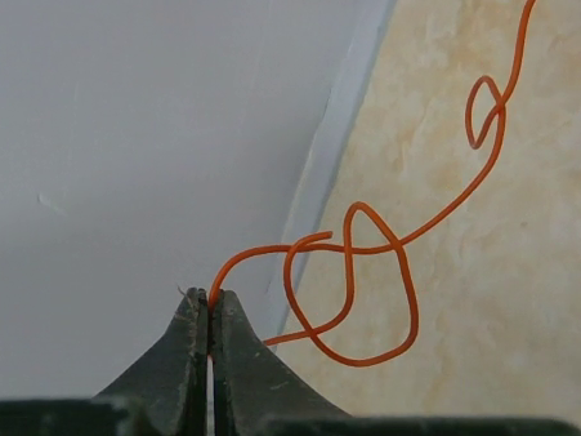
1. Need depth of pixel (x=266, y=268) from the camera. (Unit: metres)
0.589 m
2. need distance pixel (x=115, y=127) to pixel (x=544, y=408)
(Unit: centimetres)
35.7 cm
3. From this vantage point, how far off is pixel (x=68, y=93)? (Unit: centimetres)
40.7 cm
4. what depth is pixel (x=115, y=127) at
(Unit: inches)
17.2 in
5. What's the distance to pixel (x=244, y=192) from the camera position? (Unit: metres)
0.533 m
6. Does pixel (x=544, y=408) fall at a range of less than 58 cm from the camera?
Yep
